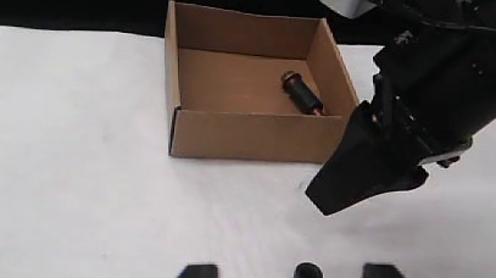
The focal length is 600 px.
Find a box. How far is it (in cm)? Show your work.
Pixel: (249, 134)
Edges: (166, 78), (353, 87)
Size in pixels = √((353 − 166)² + (87 − 78)²) = 187 px
Actual size ≈ 15.5 cm
Distance = focal length × actual size ÷ size in pixels = 600 × 15.5 ÷ 187 = 49.7 cm
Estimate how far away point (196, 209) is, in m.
0.434
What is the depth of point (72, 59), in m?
0.525
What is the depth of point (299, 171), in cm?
48.7
